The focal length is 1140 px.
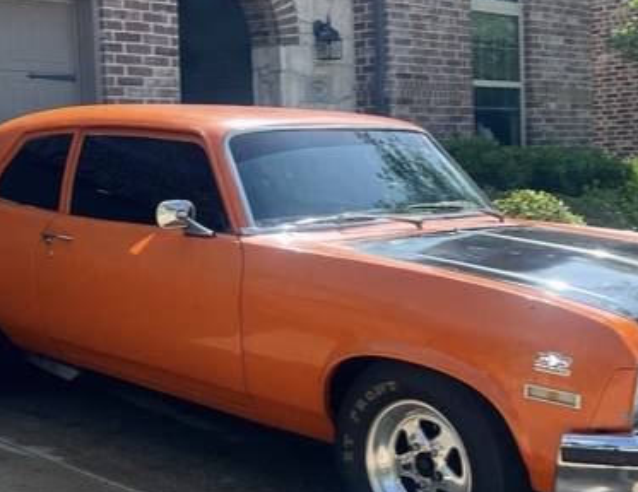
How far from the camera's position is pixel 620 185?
12469mm

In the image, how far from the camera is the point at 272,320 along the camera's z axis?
437 centimetres

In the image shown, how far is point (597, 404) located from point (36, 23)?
6514mm

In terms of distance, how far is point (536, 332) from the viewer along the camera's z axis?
3.65m

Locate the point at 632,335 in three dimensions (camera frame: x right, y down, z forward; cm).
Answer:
(98, 28, 356)

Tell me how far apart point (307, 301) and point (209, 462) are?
1.33 m

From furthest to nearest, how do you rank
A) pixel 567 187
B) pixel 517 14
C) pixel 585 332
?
1. pixel 517 14
2. pixel 567 187
3. pixel 585 332

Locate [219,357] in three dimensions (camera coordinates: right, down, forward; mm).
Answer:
(-398, 449, 4577)

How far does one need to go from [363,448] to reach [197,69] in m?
9.76

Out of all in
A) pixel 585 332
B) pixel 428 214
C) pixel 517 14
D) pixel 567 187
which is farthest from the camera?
pixel 517 14

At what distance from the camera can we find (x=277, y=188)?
190 inches

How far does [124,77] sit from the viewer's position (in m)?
9.15

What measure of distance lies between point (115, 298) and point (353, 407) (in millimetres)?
1396

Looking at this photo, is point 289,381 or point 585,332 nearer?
point 585,332

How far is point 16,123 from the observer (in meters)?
6.03

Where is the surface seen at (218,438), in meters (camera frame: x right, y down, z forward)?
(-0.50, 0.95, 5.61)

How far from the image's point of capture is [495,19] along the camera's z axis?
1398 centimetres

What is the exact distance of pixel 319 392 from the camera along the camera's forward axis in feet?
13.9

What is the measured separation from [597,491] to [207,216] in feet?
6.63

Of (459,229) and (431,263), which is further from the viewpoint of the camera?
(459,229)

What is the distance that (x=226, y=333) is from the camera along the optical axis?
4536 millimetres

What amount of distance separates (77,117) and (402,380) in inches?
99.1
